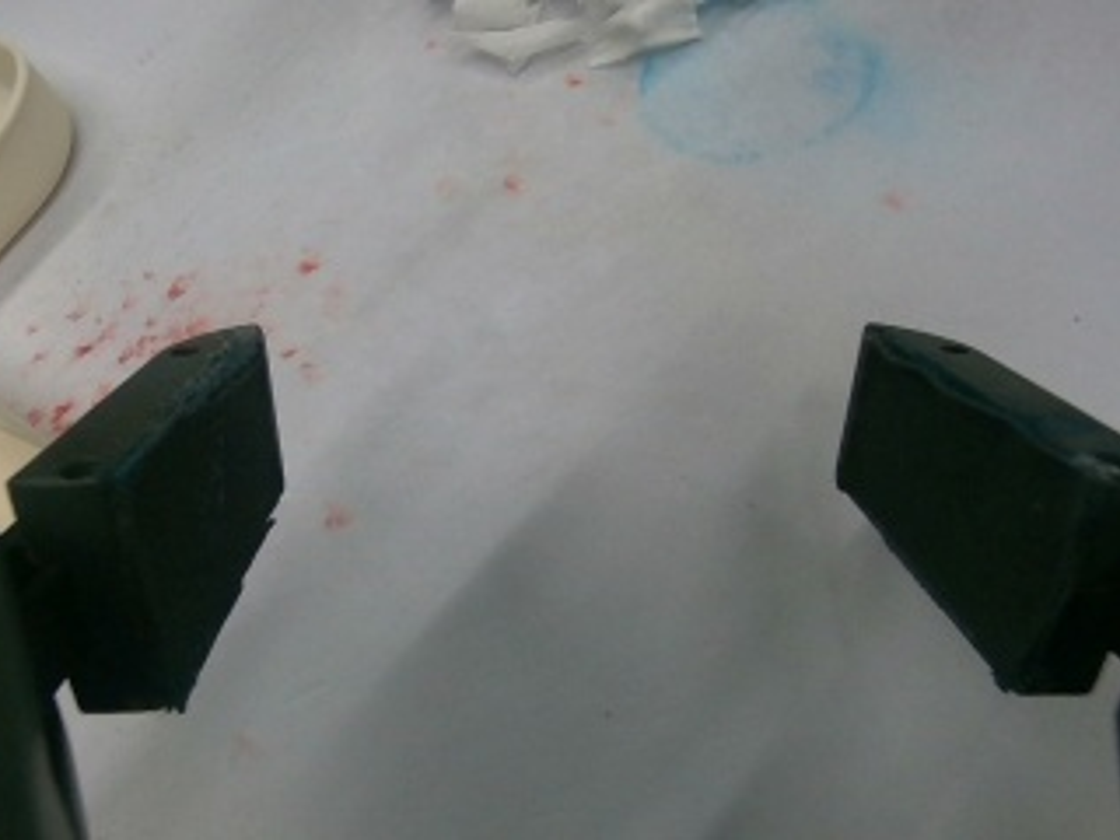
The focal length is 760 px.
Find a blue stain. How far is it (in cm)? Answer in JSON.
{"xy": [750, 96], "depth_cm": 14.8}
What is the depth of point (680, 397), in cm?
12.5
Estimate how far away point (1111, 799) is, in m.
0.09
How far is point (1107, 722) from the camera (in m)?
0.09
